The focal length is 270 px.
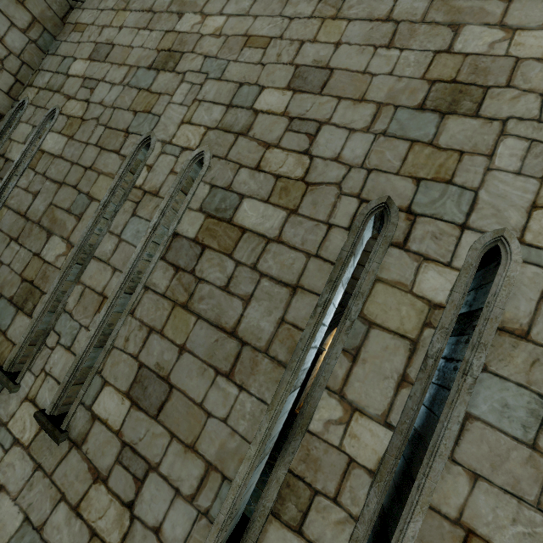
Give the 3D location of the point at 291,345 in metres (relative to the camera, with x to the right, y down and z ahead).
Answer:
(0.18, 0.68, 2.49)

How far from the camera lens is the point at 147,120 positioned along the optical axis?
12.6ft

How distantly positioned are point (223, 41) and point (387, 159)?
3008 mm

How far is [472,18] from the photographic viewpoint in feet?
9.20

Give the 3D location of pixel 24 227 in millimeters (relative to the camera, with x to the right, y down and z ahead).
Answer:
(-3672, -649, 4031)

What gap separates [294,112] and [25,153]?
15.0 ft

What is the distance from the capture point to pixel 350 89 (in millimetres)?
3002

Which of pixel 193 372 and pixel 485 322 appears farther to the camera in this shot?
pixel 193 372

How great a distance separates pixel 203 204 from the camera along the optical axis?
10.4 feet

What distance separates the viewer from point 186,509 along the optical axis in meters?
2.40

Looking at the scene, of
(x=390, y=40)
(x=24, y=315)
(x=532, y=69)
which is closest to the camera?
(x=532, y=69)

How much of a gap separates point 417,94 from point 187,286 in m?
3.11

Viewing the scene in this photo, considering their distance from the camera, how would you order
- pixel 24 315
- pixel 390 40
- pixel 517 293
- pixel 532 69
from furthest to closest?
pixel 24 315
pixel 390 40
pixel 532 69
pixel 517 293

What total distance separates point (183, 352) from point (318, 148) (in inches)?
101

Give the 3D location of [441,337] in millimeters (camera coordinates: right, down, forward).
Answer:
(1352, 523, 2158)

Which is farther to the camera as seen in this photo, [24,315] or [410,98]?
[24,315]

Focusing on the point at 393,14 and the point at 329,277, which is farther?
the point at 393,14

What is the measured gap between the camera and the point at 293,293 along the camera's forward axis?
8.59 feet

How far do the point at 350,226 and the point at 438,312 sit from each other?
1.05 m

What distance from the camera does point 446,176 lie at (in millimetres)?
2475

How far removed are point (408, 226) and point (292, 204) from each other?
114cm

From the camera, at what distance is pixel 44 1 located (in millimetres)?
4871

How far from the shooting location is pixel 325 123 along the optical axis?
117 inches
